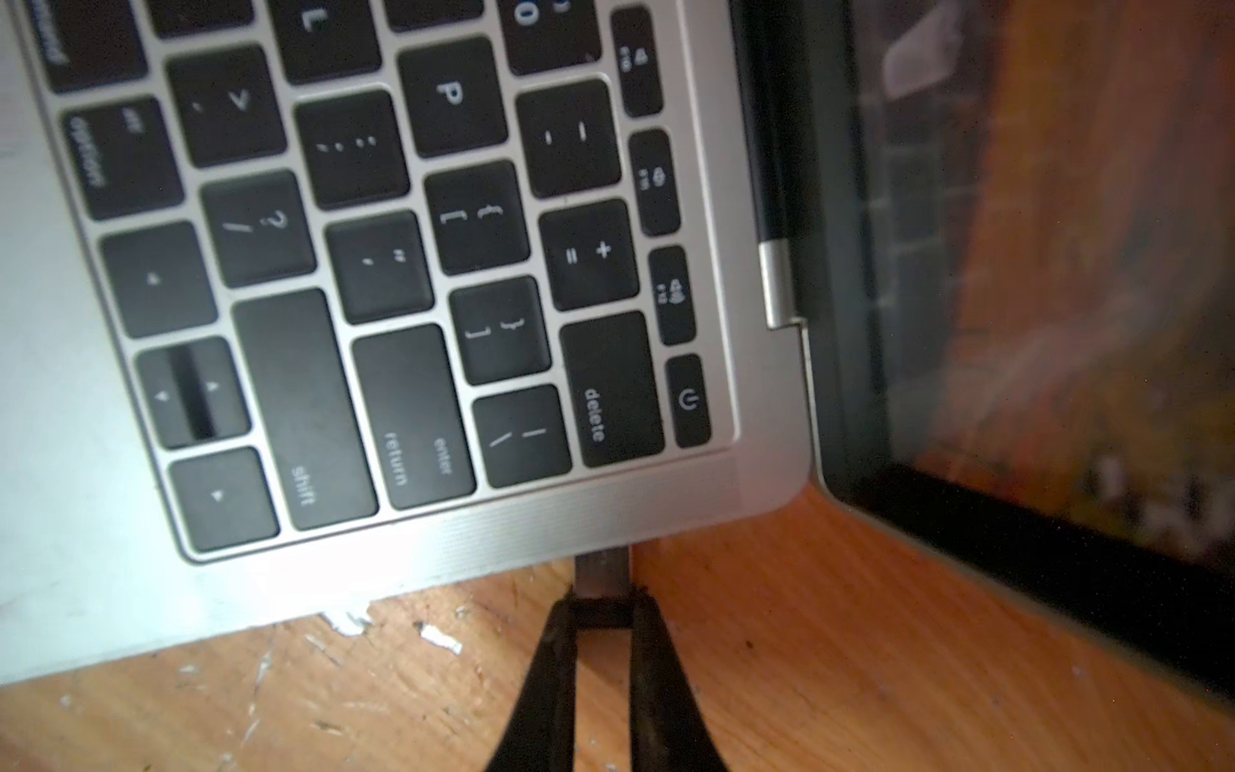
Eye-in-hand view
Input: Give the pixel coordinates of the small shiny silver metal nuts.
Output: not visible
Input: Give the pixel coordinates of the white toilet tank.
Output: not in this picture
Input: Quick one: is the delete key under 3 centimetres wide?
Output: yep
